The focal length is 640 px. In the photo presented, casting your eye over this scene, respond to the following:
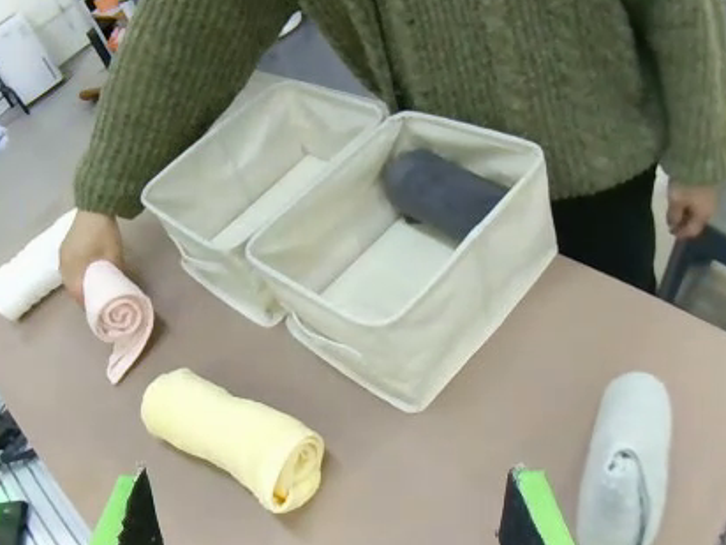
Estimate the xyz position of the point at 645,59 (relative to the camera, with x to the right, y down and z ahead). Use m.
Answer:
(0.322, -0.244, 0.653)

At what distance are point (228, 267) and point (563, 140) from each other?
1.346ft

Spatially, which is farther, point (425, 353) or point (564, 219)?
point (564, 219)

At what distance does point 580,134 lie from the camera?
689 millimetres

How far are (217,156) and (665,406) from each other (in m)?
0.65

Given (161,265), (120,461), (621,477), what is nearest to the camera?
(621,477)

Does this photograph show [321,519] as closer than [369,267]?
Yes

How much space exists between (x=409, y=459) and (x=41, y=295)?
654mm

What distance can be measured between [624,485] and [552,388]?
16.6 cm

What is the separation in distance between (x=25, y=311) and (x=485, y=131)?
74.3cm

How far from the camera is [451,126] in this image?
2.400 feet

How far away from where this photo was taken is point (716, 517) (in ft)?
1.62

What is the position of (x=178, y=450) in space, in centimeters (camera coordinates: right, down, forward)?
(-21.0, 20.3, 69.2)

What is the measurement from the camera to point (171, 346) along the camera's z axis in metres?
0.80

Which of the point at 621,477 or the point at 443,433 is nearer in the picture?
the point at 621,477

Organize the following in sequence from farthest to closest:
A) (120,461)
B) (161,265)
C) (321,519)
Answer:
1. (161,265)
2. (120,461)
3. (321,519)

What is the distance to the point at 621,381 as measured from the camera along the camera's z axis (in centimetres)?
56.9

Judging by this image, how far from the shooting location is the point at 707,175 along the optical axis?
0.65m

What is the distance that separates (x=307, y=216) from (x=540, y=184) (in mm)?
261

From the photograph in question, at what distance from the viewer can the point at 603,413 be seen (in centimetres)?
55.1

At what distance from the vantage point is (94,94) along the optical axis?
3453 millimetres

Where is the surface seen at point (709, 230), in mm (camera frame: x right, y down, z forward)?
(775, -103, 1289)

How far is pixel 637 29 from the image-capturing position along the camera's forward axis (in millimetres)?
622
